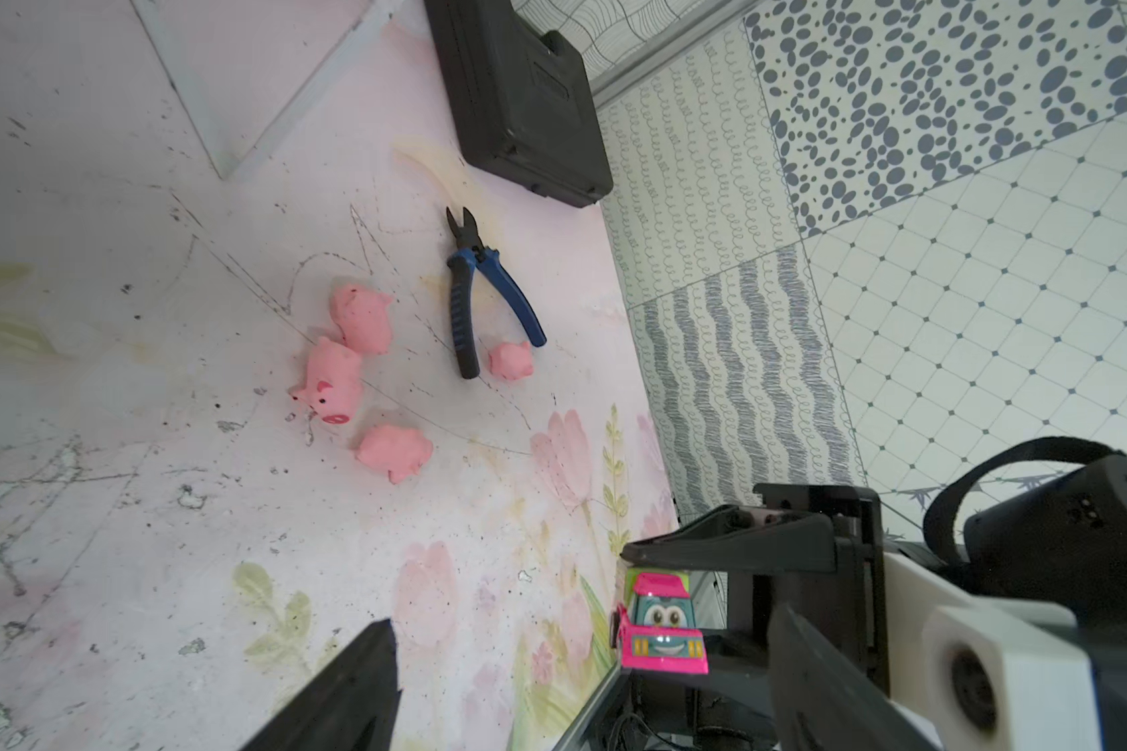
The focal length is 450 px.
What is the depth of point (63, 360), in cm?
19.7
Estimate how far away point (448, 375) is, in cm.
37.9
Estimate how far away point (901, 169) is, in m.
0.582
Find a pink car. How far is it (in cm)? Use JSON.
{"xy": [655, 637], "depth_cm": 15.6}
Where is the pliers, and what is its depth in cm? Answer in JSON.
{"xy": [476, 258], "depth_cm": 42.7}
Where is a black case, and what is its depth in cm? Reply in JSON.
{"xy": [516, 81], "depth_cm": 45.2}
